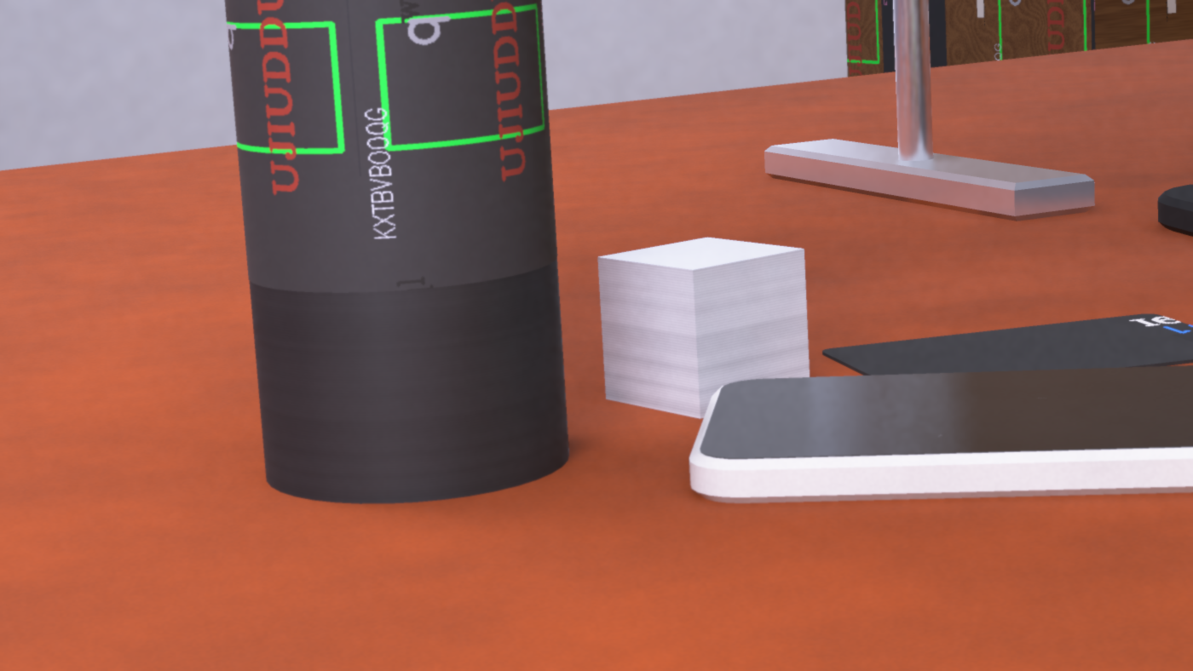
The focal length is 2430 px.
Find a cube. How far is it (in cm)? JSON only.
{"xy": [700, 320], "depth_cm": 50.4}
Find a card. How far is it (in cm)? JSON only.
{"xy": [1030, 348], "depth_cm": 55.4}
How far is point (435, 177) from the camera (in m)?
0.442
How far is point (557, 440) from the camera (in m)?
0.469
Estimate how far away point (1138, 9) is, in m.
1.676
